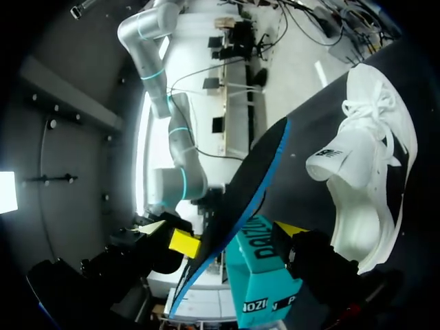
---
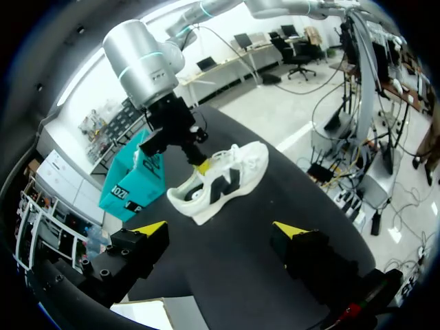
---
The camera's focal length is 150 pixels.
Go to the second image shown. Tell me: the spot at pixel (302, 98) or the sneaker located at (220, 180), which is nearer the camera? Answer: the sneaker located at (220, 180)
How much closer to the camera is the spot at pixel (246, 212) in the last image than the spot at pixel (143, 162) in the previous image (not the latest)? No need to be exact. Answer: 8 ft
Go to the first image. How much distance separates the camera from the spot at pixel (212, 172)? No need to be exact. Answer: 10 ft
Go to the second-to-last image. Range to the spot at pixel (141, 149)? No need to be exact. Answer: 9 ft
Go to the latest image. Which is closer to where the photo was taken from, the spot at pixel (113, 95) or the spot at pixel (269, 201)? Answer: the spot at pixel (269, 201)
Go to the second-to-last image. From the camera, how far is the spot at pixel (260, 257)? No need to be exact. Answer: 1 ft
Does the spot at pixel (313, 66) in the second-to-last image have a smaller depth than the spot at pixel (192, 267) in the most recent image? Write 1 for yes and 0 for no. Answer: 0
